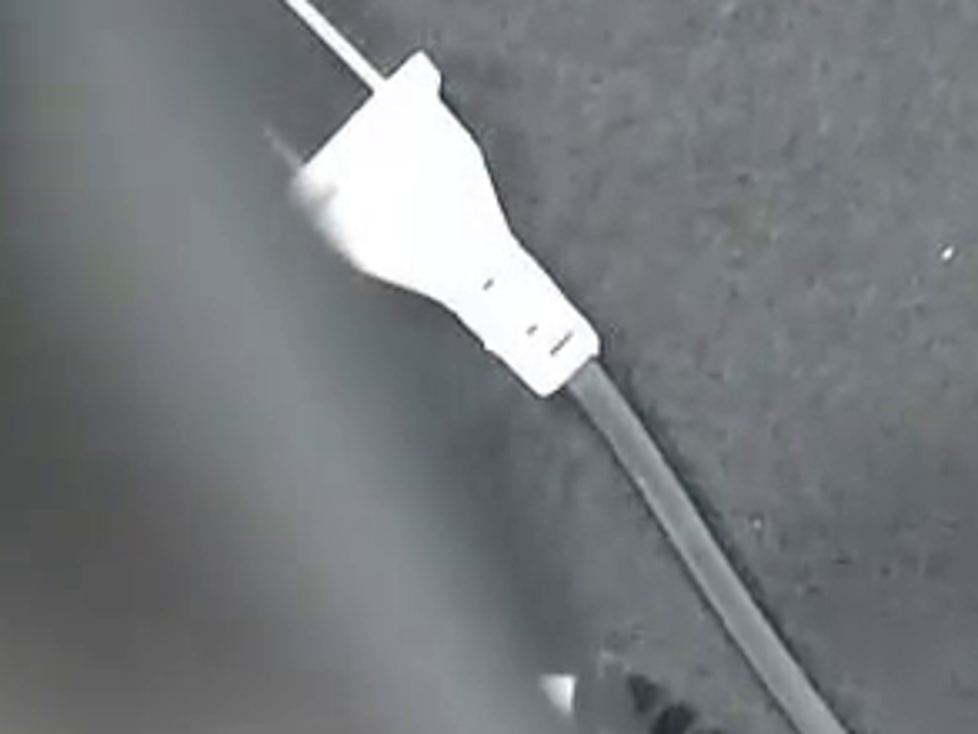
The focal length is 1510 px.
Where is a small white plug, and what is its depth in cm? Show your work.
Pixel: (398, 191)
Edges: (332, 241), (478, 153)
Size in pixels = sqrt((478 - 332)^2 + (241 - 153)^2) = 170 px
Real size ≈ 2.0 cm
Depth = focal length * real size / size in pixels = 1510 * 2.0 / 170 = 17.8 cm
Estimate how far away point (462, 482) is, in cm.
18.2
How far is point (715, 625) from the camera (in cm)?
18.6
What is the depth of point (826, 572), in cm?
18.5
